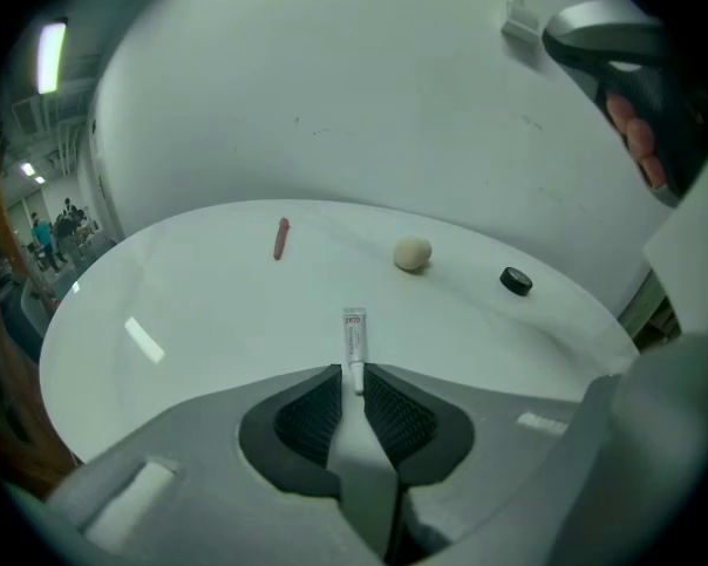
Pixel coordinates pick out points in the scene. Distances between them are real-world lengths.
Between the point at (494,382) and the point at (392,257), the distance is 7.3 inches.
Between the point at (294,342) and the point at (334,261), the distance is 4.6 inches.
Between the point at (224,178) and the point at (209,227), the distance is 16.2 inches.
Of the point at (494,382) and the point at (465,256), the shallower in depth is the point at (494,382).
